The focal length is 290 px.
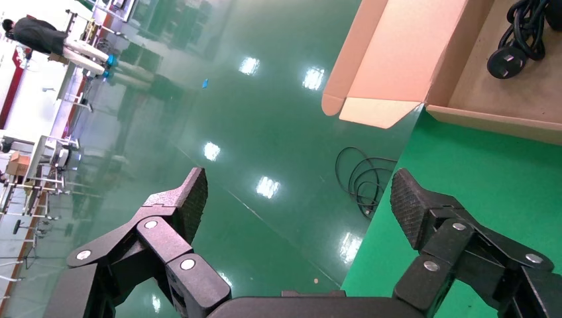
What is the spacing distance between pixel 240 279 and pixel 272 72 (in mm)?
1233

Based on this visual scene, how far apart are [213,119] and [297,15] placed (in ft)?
3.027

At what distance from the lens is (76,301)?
74mm

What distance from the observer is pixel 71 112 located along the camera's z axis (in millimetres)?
5141

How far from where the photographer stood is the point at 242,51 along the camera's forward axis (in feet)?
6.784

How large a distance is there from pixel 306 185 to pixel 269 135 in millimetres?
426

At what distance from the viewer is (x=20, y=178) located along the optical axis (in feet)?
15.250

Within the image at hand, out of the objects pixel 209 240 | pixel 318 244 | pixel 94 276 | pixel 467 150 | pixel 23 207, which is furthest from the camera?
pixel 23 207

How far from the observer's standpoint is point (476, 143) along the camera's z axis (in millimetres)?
356

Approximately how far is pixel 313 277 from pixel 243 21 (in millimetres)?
1845

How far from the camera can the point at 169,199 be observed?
12.3 cm

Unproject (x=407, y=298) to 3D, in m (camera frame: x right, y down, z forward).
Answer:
(0.032, 0.035, 0.073)

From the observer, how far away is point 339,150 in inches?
52.14

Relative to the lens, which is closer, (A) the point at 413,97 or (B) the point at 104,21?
(A) the point at 413,97

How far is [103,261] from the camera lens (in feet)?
0.298

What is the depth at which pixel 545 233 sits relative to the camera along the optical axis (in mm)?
297

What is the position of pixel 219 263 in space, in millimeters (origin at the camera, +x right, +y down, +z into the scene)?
(-372, 606, 1727)

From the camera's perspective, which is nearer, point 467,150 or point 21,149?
point 467,150

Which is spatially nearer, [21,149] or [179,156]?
[179,156]

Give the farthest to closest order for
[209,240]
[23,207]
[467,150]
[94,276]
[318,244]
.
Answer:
1. [23,207]
2. [209,240]
3. [318,244]
4. [467,150]
5. [94,276]

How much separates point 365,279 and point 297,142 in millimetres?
1128

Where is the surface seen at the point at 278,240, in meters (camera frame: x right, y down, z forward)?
(-0.015, 0.393, 1.458)

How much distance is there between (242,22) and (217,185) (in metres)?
1.240
